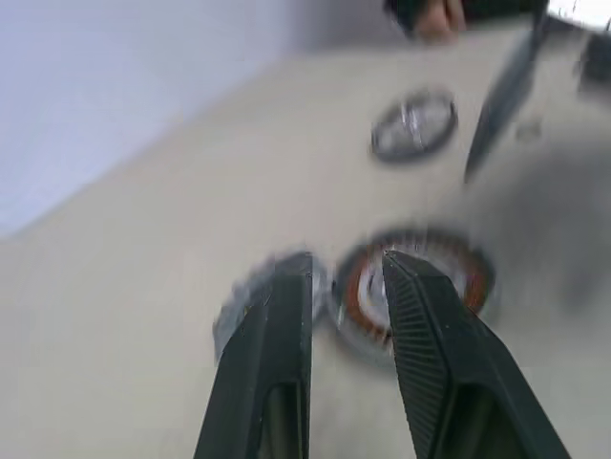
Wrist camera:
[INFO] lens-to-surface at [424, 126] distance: 34.7 centimetres.
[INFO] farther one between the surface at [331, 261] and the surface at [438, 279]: The surface at [331, 261].
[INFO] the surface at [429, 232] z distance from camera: 22.7 centimetres.
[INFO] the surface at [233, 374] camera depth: 6.2 centimetres.
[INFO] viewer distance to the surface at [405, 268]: 8.4 centimetres.
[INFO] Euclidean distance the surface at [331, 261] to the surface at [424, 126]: 18.2 centimetres.
